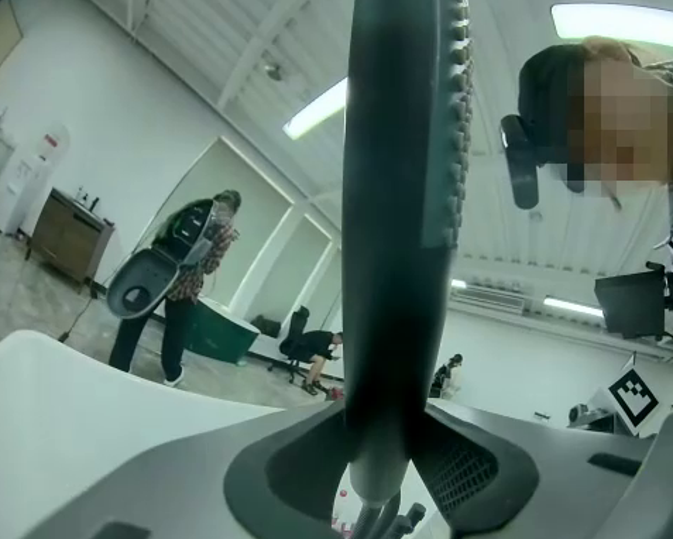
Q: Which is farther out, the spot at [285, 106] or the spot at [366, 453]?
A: the spot at [285, 106]
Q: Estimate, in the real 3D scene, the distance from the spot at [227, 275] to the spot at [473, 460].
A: about 3.60 meters
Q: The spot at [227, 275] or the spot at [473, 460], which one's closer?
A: the spot at [473, 460]
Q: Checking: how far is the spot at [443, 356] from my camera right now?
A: about 3.66 meters
